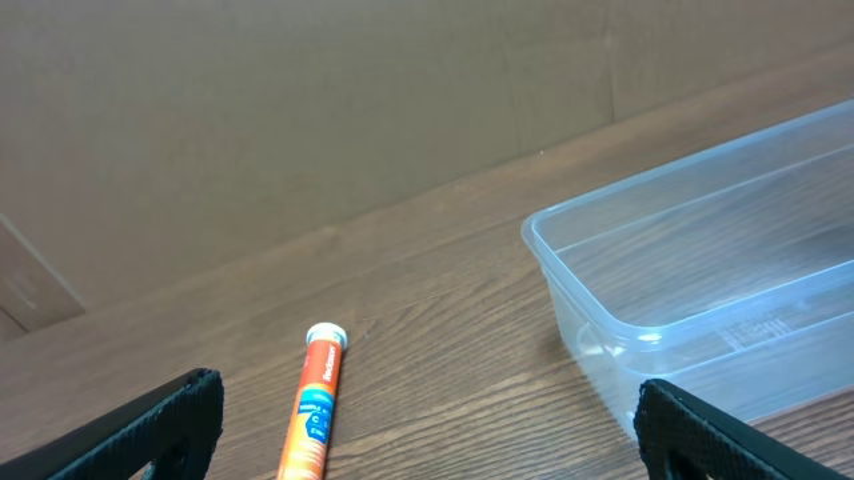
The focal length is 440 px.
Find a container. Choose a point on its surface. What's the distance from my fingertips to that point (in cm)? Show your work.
Where the fingertips would meet: pixel (424, 395), depth: about 9.5 cm
Container: pixel (695, 258), depth: about 34.4 cm
Forward = object depth - fingertip depth = 34.4 - 9.5 = 24.9 cm
Right of the fingertips: about 21.4 cm
Down from the fingertips: about -2.1 cm
Total distance = sqrt(forward^2 + right^2 + down^2) = sqrt(24.9^2 + 21.4^2 + (-2.1)^2) = 32.9 cm
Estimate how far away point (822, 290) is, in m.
0.178
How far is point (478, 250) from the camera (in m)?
0.456
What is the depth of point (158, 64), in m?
0.493
